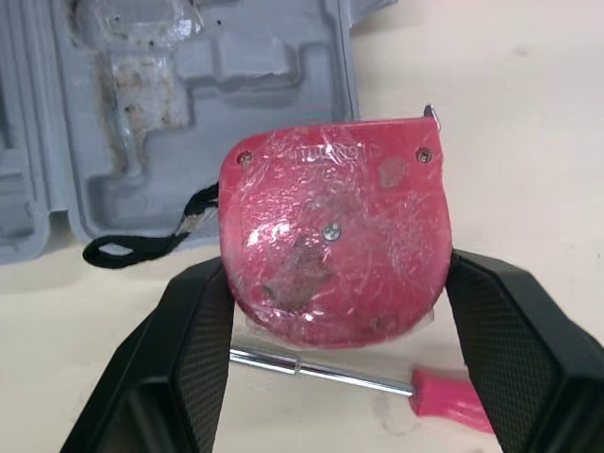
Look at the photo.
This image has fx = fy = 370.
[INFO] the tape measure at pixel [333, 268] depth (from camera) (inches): 3.5
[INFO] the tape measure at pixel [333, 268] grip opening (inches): 2.2
